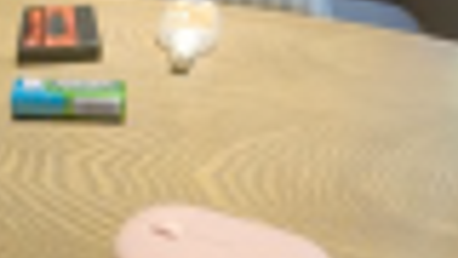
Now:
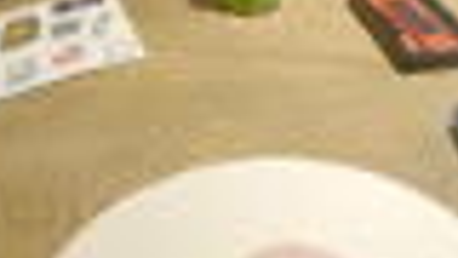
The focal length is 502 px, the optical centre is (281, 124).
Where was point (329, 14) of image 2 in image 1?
[0, 28]
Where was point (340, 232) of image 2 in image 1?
out of view
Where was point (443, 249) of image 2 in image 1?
out of view
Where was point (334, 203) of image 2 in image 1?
out of view
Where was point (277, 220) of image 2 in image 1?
out of view
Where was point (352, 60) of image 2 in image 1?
out of view
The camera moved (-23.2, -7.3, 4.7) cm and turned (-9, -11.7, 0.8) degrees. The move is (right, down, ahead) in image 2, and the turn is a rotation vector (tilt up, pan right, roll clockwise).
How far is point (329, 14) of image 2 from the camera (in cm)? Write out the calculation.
Match in image 1: (0, 28)
Lens distortion: too large to triangulate
Depth by eye ≈ 42.8 cm
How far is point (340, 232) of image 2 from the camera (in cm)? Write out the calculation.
Match in image 1: out of view, so can't triangulate
Depth by eye ≈ 24.4 cm
